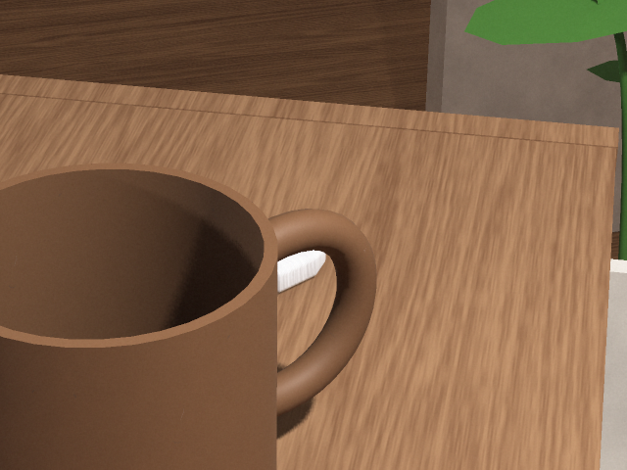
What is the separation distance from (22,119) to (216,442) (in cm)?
25.1

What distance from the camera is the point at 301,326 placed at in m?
0.519

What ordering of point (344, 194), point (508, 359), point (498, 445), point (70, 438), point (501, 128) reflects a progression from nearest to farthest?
point (70, 438) < point (498, 445) < point (508, 359) < point (344, 194) < point (501, 128)

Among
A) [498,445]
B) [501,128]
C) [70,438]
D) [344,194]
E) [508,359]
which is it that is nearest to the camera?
[70,438]

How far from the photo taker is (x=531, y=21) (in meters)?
0.728

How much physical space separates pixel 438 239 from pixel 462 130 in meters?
0.070

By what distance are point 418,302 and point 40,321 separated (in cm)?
12.4

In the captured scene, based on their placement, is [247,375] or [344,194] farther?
[344,194]

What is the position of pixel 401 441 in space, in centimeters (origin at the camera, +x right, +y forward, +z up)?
(2.2, 47.4, -5.2)

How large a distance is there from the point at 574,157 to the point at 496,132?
0.029 m

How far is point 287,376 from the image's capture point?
1.500 ft

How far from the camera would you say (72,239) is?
44.4 cm

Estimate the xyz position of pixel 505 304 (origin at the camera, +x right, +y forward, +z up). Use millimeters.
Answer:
(54, 530, -19)

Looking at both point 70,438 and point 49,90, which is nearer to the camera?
point 70,438

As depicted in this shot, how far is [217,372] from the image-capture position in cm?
38.9

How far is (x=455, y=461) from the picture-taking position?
467 millimetres

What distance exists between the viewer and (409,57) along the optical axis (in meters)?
3.351

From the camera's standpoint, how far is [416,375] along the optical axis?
0.499 m

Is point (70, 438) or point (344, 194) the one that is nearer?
point (70, 438)

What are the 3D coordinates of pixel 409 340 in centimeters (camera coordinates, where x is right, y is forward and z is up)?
(2.6, 51.4, -2.9)

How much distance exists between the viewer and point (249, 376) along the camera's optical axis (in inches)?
15.71

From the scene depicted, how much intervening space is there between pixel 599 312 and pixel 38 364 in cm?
20.2

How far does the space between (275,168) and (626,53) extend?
218 mm
